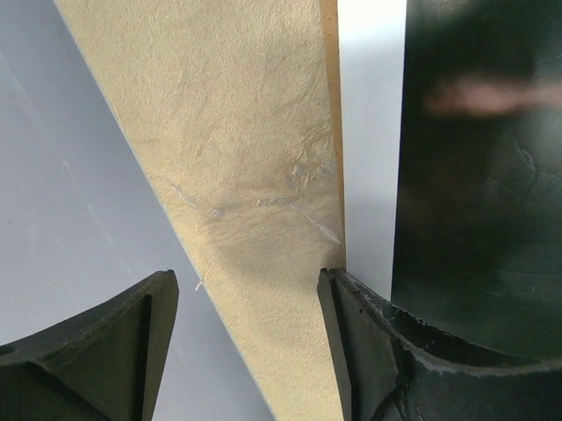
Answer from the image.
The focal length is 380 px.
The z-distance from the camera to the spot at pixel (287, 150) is 0.129 m.
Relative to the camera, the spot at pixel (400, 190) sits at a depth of 0.117 m.
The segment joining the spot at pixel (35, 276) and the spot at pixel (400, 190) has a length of 0.159 m.
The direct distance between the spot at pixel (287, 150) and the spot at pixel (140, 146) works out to 0.068 m.
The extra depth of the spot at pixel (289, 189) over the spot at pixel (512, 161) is 0.038 m.
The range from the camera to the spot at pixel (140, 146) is 0.157 m.
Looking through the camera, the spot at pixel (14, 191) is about 0.161 m away.
